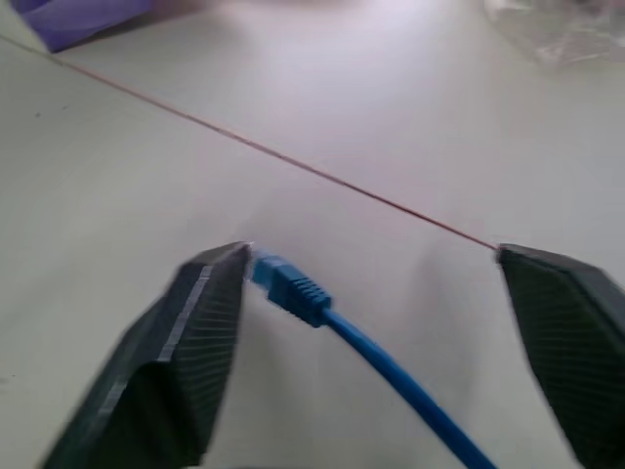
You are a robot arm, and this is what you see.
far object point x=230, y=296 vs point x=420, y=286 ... Point x=420, y=286
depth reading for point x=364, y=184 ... 6 in
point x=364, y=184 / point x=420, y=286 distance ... 2 in
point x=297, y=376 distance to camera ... 4 in
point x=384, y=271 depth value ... 5 in
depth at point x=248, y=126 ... 6 in
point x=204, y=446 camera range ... 3 in
